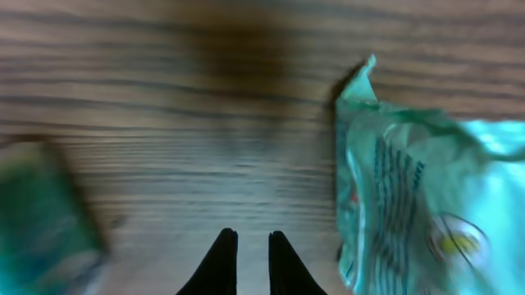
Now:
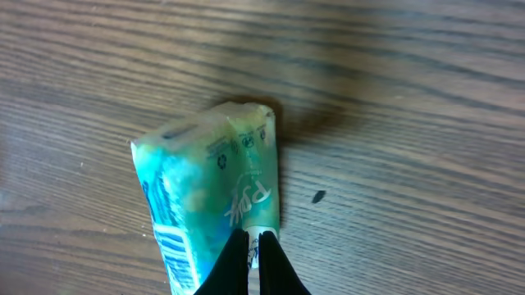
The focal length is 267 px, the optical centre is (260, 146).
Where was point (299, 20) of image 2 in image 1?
[12, 61]
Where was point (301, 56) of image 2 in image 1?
[34, 96]
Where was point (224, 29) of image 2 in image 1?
out of view
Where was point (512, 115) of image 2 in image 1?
[237, 119]
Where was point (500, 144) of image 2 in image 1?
[240, 144]
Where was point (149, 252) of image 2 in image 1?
out of view
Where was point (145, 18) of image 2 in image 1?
out of view
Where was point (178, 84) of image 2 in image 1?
out of view
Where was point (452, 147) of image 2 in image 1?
[206, 153]
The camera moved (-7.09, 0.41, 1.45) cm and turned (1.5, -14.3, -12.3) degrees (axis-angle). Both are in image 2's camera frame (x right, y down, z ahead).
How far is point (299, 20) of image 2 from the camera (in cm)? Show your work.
Same point in image 1: (12, 61)
Lens distortion: small
Corrected for the turn = (12, 61) rotated by (-1.5, 14.3, 12.3) degrees = (133, 45)
Parallax in x = 133 - 299 = -166 px
Pixels from centre = 133 - 260 = -127 px
Depth = (focal length * move right - pixels from centre * move ahead) / parallax = (267 * (-7.09) - (-127) * 1.45) / (-166) = (-1893.03 - (-184.15)) / (-166) = -1708.88 / (-166) = 10.3 cm
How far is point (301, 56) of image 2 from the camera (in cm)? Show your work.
Same point in image 1: (34, 96)
Lens distortion: small
Corrected for the turn = (34, 96) rotated by (-1.5, 14.3, 12.3) degrees = (142, 77)
Parallax in x = 142 - 301 = -159 px
Pixels from centre = 142 - 260 = -118 px
Depth = (focal length * move right - pixels from centre * move ahead) / parallax = (267 * (-7.09) - (-118) * 1.45) / (-159) = (-1893.03 - (-171.1)) / (-159) = -1721.93 / (-159) = 10.8 cm
